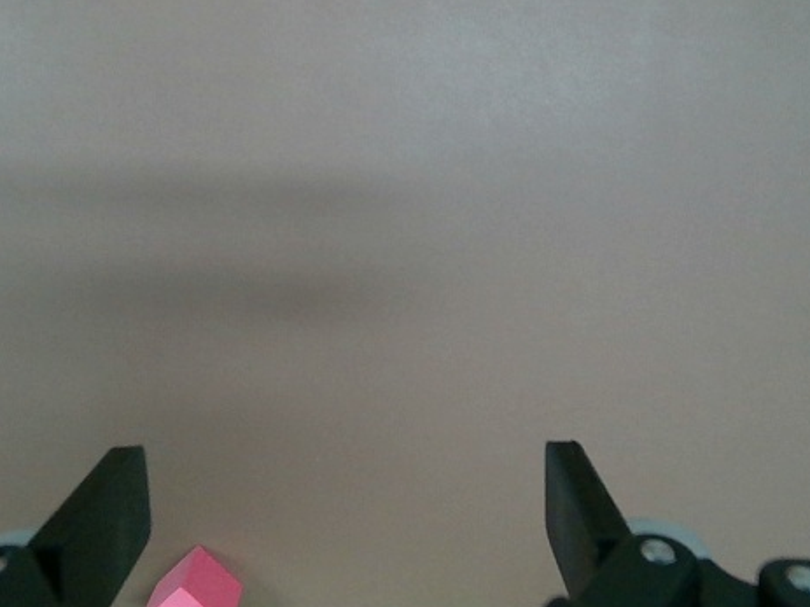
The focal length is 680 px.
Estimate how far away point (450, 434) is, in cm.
62.9
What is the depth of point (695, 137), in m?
0.589
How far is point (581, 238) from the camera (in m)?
0.602
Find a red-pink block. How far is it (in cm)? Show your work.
Location: (200, 592)
Edges: (158, 585), (240, 585)
Span in pixels = 240 - 158 = 82 px
Physical span ≈ 7.6 cm
Depth = focal length × physical span / span in pixels = 680 × 7.6 / 82 = 63.0 cm
